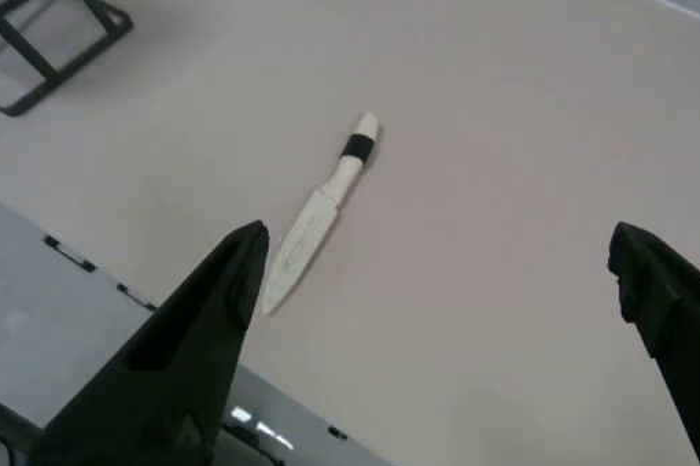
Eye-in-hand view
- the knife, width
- Roughly 1.1 inches.
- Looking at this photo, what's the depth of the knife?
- Roughly 14.4 inches.
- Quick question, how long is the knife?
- Roughly 7.5 inches.
